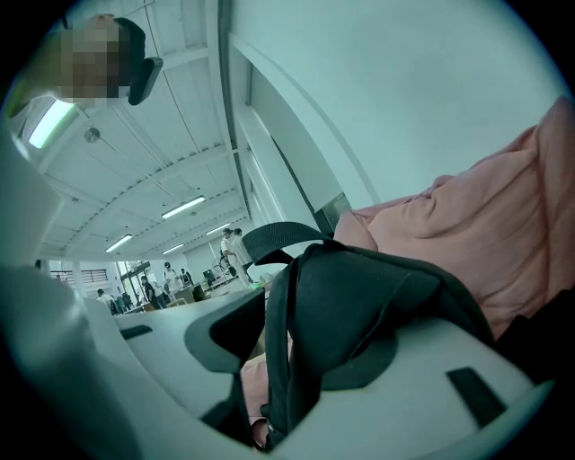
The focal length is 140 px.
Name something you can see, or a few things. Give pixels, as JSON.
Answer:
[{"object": "backpack", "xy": [359, 305]}, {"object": "quilt", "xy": [503, 225]}]

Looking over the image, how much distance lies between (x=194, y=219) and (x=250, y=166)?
10.269ft

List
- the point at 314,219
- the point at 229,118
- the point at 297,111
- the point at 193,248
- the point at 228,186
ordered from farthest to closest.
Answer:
the point at 193,248 → the point at 228,186 → the point at 229,118 → the point at 314,219 → the point at 297,111

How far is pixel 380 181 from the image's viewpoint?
0.343 meters

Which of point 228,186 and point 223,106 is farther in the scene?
point 228,186

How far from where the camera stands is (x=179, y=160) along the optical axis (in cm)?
200.1

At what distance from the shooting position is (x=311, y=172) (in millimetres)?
1061

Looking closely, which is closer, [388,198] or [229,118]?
[388,198]

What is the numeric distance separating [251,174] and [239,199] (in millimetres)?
2198

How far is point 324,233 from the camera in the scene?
4.444 feet

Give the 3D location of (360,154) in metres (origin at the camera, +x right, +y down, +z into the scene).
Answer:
(0.222, -0.215, 0.361)

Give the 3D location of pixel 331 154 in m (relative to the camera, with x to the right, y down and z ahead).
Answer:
(0.152, -0.254, 0.442)

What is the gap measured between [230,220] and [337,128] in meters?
4.735

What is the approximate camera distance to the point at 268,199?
227.1cm

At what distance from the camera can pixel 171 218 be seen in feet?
10.735

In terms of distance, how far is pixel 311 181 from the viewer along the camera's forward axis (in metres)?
1.130

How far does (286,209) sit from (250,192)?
304.3cm

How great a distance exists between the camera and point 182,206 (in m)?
2.869
